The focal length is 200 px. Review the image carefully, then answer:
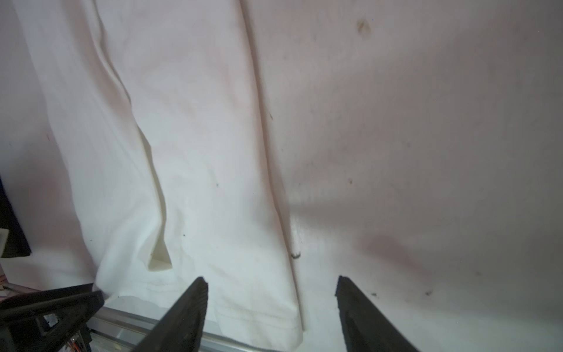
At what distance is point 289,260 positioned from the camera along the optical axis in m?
0.134

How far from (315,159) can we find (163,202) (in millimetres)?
134

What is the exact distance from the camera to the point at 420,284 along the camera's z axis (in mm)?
104

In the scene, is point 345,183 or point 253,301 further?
point 253,301

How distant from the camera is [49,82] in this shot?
8.12 inches

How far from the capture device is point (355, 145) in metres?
0.102

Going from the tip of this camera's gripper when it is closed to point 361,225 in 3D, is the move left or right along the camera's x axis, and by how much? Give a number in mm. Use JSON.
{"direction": "right", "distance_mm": 51}

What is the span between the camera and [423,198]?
9.6 centimetres

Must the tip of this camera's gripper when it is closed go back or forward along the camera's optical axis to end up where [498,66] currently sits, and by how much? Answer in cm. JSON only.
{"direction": "back", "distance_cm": 1.8}

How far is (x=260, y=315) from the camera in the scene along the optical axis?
15.4 centimetres

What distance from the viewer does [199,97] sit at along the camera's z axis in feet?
0.429

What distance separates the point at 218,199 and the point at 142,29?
12.5 centimetres

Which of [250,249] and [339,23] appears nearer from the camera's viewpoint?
[339,23]

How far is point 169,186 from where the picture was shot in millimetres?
162

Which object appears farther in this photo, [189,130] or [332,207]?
[189,130]

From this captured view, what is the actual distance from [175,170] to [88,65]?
0.123 m

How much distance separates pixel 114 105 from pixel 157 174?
69mm

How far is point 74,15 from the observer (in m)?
0.167

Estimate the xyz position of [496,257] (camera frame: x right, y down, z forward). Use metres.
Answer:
(0.102, 0.035, 0.089)

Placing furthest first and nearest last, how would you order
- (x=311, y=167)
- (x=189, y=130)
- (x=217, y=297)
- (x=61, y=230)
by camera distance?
(x=61, y=230) > (x=217, y=297) > (x=189, y=130) > (x=311, y=167)

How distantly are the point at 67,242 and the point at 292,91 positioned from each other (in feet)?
1.212

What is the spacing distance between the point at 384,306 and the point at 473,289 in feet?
0.140

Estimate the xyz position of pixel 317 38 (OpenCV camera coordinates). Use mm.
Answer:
(23, -64, 98)

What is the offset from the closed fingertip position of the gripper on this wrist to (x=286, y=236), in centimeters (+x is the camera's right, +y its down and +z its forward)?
(1.0, -1.2, 3.7)

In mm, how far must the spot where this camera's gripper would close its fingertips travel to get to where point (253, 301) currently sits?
74

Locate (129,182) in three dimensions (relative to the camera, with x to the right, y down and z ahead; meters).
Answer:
(-0.133, 0.007, 0.184)

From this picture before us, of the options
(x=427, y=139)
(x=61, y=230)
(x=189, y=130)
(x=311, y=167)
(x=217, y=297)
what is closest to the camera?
(x=427, y=139)
